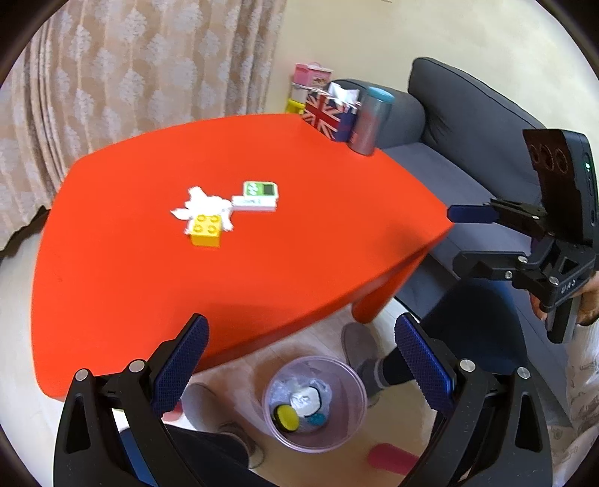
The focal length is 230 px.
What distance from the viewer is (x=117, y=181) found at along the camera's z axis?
282 mm

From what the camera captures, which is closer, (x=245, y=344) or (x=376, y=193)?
(x=245, y=344)

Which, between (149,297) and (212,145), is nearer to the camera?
(149,297)

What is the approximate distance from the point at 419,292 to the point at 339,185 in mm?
565

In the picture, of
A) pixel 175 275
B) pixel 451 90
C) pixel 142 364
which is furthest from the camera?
pixel 451 90

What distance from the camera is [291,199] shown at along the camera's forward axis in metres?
0.324

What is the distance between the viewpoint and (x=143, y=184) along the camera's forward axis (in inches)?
11.33

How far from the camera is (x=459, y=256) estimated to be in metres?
0.122

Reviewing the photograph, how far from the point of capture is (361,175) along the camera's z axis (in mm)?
416

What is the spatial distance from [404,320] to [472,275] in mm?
69

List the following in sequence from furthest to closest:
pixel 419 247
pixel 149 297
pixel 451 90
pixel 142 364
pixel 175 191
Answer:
pixel 451 90 → pixel 419 247 → pixel 175 191 → pixel 149 297 → pixel 142 364

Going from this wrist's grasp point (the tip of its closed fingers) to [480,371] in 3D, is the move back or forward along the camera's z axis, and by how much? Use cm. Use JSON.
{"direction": "back", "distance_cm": 7.4}

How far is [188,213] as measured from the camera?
0.260 meters

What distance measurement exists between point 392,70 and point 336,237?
4.840 ft

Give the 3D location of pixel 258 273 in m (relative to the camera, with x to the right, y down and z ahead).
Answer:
(-0.045, 0.020, 0.235)

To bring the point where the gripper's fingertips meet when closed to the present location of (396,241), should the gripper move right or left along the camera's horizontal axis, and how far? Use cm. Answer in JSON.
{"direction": "right", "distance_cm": 13.5}

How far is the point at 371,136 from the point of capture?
450 mm

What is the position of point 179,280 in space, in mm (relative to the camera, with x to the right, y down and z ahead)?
(-124, 27, 209)

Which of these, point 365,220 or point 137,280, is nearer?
point 137,280

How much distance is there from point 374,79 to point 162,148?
1.449 meters

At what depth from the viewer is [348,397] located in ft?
1.503

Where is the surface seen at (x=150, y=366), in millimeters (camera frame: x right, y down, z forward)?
(-56, 42, 64)

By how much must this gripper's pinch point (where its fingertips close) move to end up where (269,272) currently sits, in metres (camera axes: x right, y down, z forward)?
(-0.034, -0.015, 0.108)

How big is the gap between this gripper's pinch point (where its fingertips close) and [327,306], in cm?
11.0

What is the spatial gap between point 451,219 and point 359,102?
46.0 centimetres

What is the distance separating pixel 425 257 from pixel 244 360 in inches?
25.13

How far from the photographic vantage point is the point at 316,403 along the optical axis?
0.503 meters
